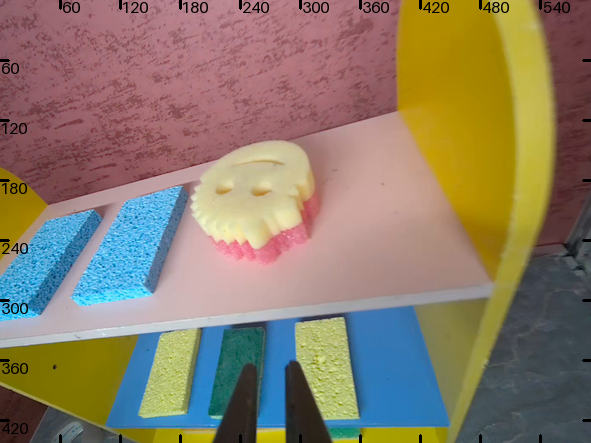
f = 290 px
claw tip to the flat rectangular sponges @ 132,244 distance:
8.4 inches
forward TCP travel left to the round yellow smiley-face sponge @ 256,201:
5.1 inches
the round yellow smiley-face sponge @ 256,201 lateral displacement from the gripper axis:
left by 0.2 inches
